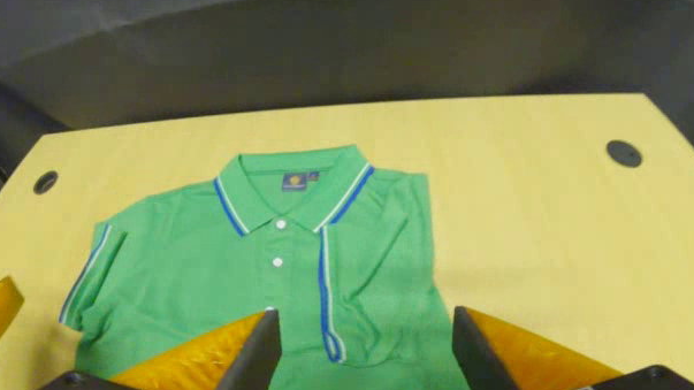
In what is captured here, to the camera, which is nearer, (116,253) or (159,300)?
(159,300)

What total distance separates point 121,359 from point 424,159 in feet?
1.330

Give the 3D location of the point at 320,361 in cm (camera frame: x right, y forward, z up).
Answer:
(-2.1, 26.3, -15.0)

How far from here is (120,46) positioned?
0.416 m

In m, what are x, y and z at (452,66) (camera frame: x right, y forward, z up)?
(0.144, 0.456, 0.196)

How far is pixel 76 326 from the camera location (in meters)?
0.279

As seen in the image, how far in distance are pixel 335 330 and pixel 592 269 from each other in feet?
0.785

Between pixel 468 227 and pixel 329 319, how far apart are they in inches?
6.50

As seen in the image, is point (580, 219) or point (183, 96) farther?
point (183, 96)

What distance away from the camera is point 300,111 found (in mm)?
518

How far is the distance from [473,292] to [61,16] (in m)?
0.655

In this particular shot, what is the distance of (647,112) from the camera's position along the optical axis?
1.411ft

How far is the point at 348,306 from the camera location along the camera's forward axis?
0.291 meters

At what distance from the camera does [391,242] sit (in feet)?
1.104

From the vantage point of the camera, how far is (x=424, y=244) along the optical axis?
33.2 cm

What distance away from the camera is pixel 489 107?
480mm

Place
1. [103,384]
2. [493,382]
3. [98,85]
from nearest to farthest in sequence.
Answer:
[103,384], [493,382], [98,85]

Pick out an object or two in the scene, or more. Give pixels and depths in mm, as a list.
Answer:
- table (599, 252): 296 mm
- small dark neck label (291, 181): 412 mm
- green shirt (265, 275): 328 mm
